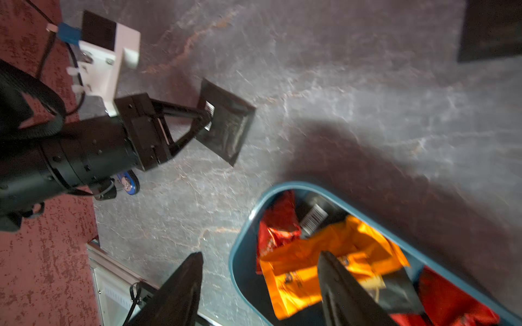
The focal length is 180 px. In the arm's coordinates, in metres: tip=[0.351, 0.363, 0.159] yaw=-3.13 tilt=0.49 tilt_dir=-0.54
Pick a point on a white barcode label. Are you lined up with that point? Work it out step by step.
White barcode label: at (316, 215)
Going straight down, the gripper lands at: (308, 180)
Gap right in the picture ≈ 0.013 m
Gap up in the picture ≈ -0.037 m
Picture right, in the arm's axes = (cos(yaw), sin(yaw)) = (cos(-3.13), sin(-3.13)) = (-1.000, -0.012)
Picture up, in the arm's axes = (-sin(yaw), cos(yaw)) = (0.012, -1.000)
Move = gap right × picture right + gap up × picture up = 0.013 × (-1.000, -0.012) + (-0.037) × (0.012, -1.000) = (-0.013, 0.037) m
New position = tip + move = (0.351, 0.363) + (-0.013, 0.037) = (0.338, 0.400) m
Distance to move = √((-0.013)² + 0.037²) = 0.039 m
Lined up (within 0.02 m)? 0.039 ≥ 0.02, so no
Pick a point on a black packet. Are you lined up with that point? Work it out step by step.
Black packet: at (223, 135)
Going straight down, the gripper lands at: (308, 180)
Gap right in the picture ≈ -0.118 m
Gap up in the picture ≈ 0.047 m
Picture right, in the arm's axes = (cos(yaw), sin(yaw)) = (cos(-3.13), sin(-3.13)) = (-1.000, -0.012)
Picture up, in the arm's axes = (-sin(yaw), cos(yaw)) = (0.012, -1.000)
Move = gap right × picture right + gap up × picture up = -0.118 × (-1.000, -0.012) + 0.047 × (0.012, -1.000) = (0.119, -0.046) m
New position = tip + move = (0.351, 0.363) + (0.119, -0.046) = (0.470, 0.317) m
Distance to move = √(0.119² + (-0.046)²) = 0.128 m
Lined up (within 0.02 m)? 0.128 ≥ 0.02, so no
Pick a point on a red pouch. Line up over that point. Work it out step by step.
Red pouch: at (280, 229)
Going straight down, the gripper lands at: (308, 180)
Gap right in the picture ≈ -0.017 m
Gap up in the picture ≈ -0.038 m
Picture right, in the arm's axes = (cos(yaw), sin(yaw)) = (cos(-3.13), sin(-3.13)) = (-1.000, -0.012)
Picture up, in the arm's axes = (-sin(yaw), cos(yaw)) = (0.012, -1.000)
Move = gap right × picture right + gap up × picture up = -0.017 × (-1.000, -0.012) + (-0.038) × (0.012, -1.000) = (0.017, 0.038) m
New position = tip + move = (0.351, 0.363) + (0.017, 0.038) = (0.368, 0.401) m
Distance to move = √(0.017² + 0.038²) = 0.042 m
Already lined up (within 0.02 m)? 0.042 ≥ 0.02, so no
